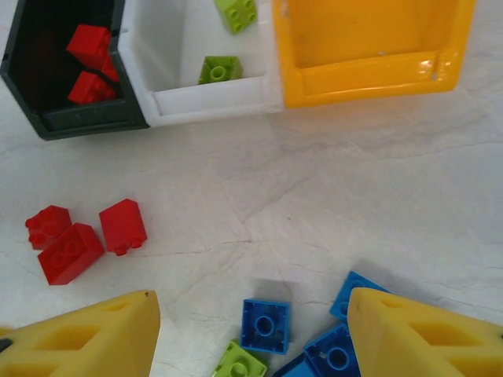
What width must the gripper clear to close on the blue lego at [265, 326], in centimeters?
3.3 cm

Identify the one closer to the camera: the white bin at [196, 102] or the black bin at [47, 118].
the white bin

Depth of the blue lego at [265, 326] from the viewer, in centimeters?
The blue lego at [265, 326] sits about 21.4 cm away.

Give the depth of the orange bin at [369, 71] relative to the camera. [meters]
The camera is 0.209 m from the orange bin at [369, 71].

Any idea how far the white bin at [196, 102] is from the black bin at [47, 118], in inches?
Straight line: 6.3 in.

